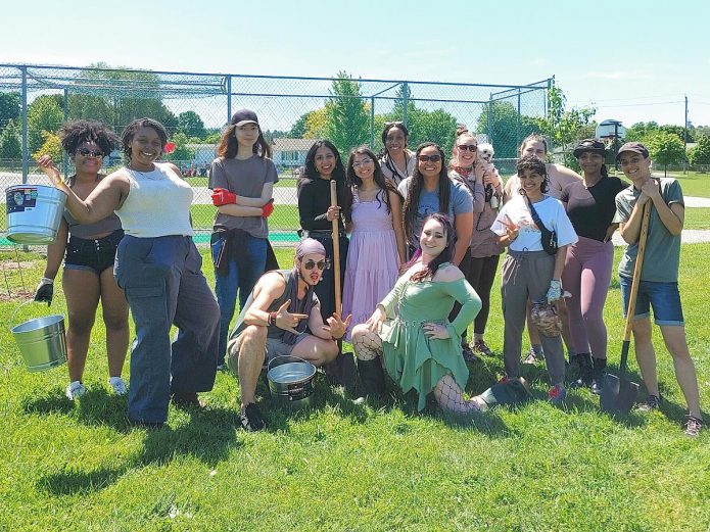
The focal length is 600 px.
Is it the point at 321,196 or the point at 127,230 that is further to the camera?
the point at 321,196

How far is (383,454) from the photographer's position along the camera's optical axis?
137 inches

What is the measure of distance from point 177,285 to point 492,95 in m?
9.31

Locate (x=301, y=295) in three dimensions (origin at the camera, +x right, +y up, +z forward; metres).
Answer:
(-0.39, -0.22, 4.35)

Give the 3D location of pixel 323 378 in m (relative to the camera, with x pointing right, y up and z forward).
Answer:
(-0.25, -0.90, 4.80)

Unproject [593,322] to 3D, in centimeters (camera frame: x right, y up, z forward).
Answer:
(184, -43, 463)

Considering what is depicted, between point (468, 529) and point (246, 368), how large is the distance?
5.96 feet

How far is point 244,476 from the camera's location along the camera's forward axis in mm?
3237

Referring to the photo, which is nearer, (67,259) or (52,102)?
(67,259)

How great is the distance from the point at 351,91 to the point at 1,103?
11.0m

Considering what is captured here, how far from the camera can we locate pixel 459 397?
4078mm

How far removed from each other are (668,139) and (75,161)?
190 feet

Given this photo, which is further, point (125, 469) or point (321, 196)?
point (321, 196)

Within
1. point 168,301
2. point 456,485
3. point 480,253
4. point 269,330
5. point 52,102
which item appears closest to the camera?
point 456,485

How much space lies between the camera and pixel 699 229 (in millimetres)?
15055

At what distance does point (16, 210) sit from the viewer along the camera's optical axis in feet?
11.7

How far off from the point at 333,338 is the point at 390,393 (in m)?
0.59

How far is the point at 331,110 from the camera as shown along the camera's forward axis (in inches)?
467

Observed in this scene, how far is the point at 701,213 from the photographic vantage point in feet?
63.2

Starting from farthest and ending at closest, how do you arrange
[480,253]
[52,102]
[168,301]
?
[52,102] > [480,253] > [168,301]

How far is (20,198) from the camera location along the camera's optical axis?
11.7ft

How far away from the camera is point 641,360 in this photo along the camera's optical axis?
4232 millimetres

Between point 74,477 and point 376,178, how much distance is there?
9.58 feet
